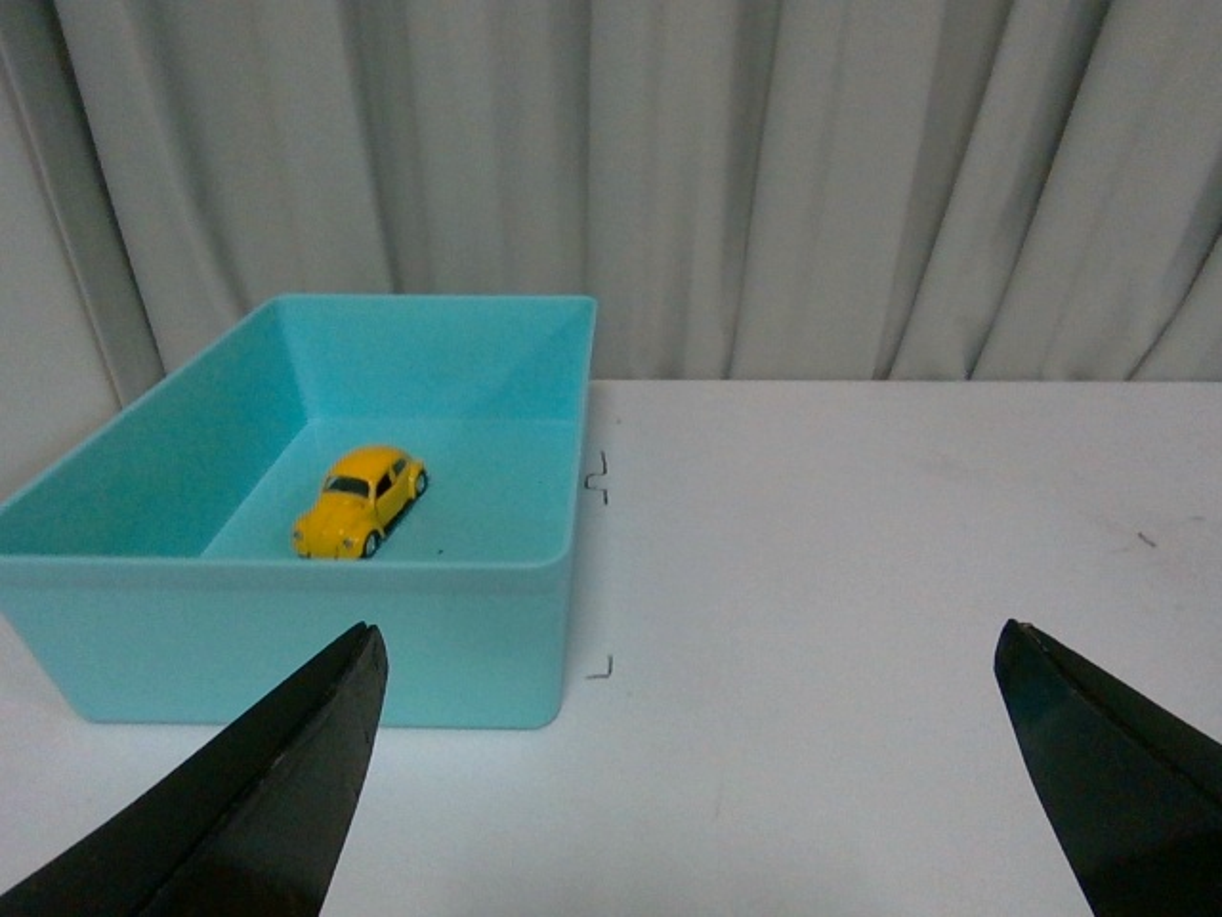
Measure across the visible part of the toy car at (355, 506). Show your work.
Real size ≈ 4.6 cm
Endpoints: (323, 484), (387, 529)
Size in pixels = sqrt((387 - 323)^2 + (529 - 484)^2) = 78 px
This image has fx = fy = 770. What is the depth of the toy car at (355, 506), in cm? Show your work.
Distance = focal length * real size / size in pixels = 770 * 4.6 / 78 = 45.4 cm
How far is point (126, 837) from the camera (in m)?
0.064
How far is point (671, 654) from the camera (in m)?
0.397
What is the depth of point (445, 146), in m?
0.529
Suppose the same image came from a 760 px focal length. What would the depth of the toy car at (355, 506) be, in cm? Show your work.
Distance = focal length * real size / size in pixels = 760 * 4.6 / 78 = 44.8 cm
